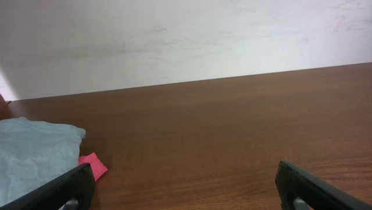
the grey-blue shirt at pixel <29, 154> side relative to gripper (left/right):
left
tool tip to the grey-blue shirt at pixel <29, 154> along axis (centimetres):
13.8
